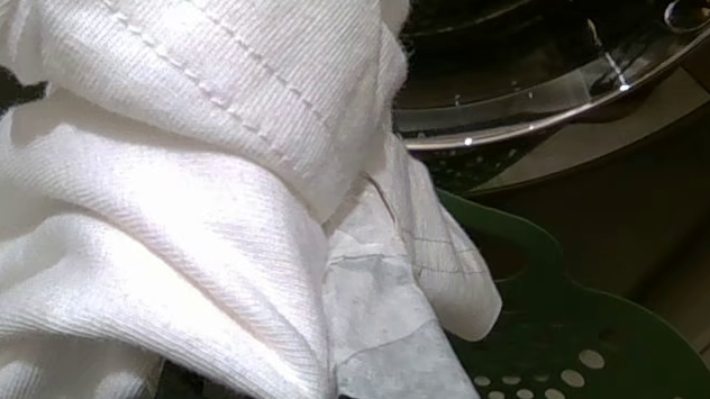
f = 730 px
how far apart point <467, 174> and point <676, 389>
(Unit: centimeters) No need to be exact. ~21 centimeters
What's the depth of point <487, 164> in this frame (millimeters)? ~560 millimeters
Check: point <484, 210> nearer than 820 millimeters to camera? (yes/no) yes
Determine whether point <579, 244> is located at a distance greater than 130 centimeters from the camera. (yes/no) no
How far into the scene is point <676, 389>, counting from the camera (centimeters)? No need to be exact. ~56 centimeters
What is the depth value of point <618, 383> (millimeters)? ~604 millimeters
